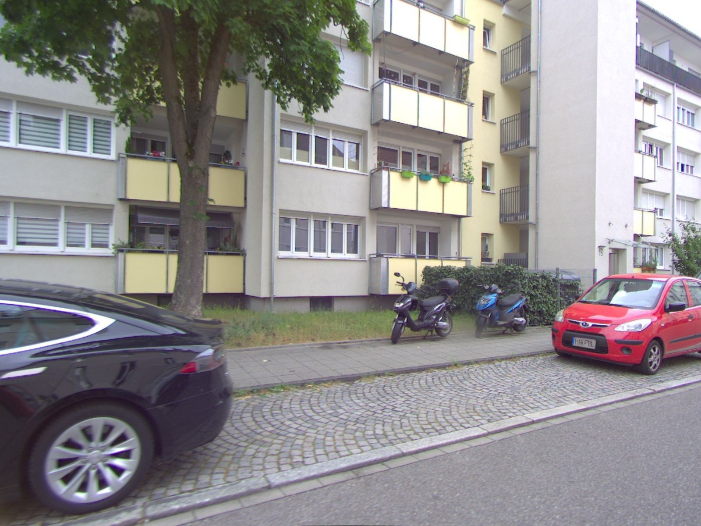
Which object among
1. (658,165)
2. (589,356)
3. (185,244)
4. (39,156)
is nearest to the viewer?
(589,356)

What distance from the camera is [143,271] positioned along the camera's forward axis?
1294 cm

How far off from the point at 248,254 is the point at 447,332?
23.0 feet

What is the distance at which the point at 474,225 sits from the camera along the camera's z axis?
17.1 meters

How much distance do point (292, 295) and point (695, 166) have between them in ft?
90.7

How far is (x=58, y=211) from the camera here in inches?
497

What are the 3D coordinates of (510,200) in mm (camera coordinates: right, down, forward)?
(6757, -2537, 18184)

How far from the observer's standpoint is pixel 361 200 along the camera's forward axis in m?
14.5

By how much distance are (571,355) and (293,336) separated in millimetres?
4942

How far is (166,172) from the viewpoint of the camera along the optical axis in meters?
13.2

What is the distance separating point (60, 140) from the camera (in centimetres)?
1268

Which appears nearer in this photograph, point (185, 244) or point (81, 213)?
point (185, 244)

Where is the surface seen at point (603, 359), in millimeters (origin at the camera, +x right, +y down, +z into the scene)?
(4287, 1572, 7259)

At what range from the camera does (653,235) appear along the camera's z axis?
2400 centimetres

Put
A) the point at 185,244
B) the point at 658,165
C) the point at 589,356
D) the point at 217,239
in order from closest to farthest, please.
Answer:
the point at 589,356
the point at 185,244
the point at 217,239
the point at 658,165

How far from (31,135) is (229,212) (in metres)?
5.82

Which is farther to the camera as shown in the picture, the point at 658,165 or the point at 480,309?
the point at 658,165

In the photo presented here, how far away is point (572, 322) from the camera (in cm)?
721

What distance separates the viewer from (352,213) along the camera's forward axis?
14634 millimetres

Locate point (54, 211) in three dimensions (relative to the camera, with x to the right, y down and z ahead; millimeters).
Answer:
(-8642, -1435, 12661)

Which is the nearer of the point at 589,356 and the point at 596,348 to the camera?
the point at 596,348

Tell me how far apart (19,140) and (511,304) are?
45.4 feet

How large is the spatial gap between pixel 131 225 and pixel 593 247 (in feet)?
49.1
